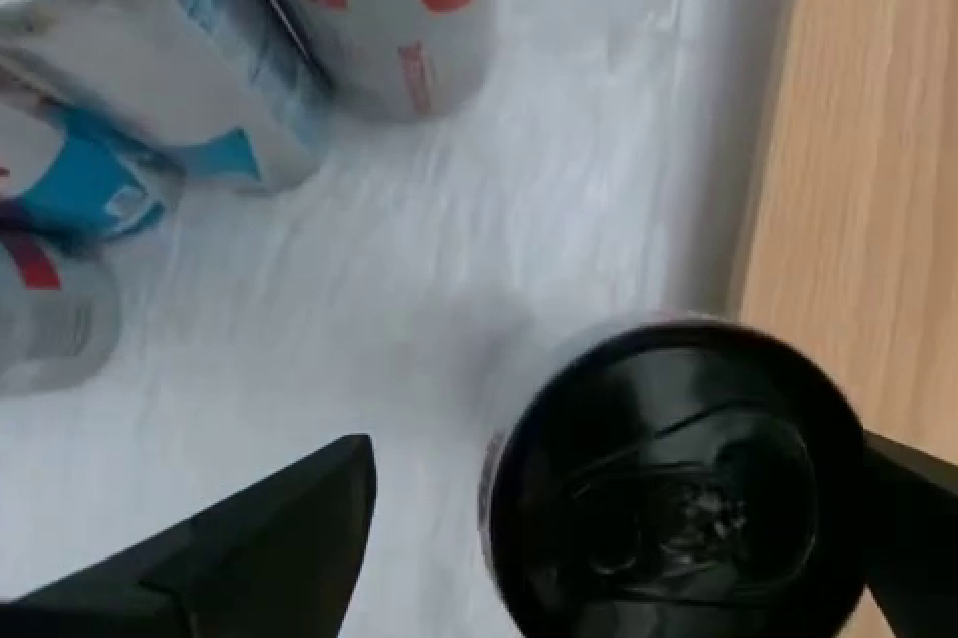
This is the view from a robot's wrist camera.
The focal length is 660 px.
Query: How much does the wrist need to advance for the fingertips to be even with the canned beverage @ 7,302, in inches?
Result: 3 inches forward.
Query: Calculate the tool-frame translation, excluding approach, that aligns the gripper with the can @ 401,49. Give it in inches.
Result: The gripper should go 2 inches left and 3 inches up.
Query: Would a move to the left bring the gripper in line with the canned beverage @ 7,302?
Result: Yes.
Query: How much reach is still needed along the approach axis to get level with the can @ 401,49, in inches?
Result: About 4 inches, forward only.
